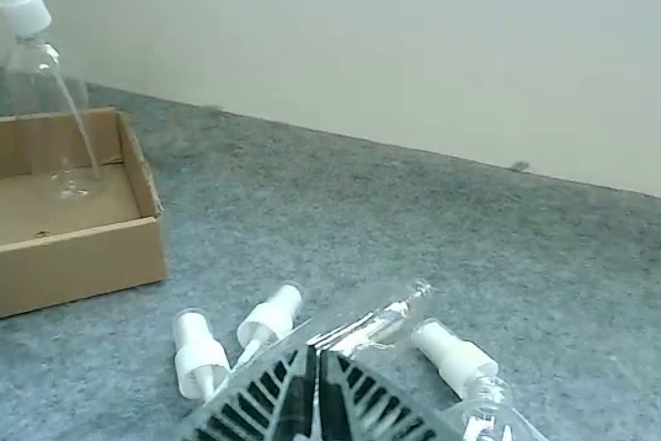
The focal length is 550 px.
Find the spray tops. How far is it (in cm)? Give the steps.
Location: (196, 354)
Endpoints: (174, 357), (225, 355)
Size in pixels = √((225 - 174)² + (357 - 355)²) = 51 px
Real size ≈ 2.2 cm
Depth = focal length · real size / size in pixels = 550 · 2.2 / 51 = 23.7 cm
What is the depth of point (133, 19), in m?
0.476
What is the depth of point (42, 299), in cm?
28.1
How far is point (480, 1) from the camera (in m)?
0.392
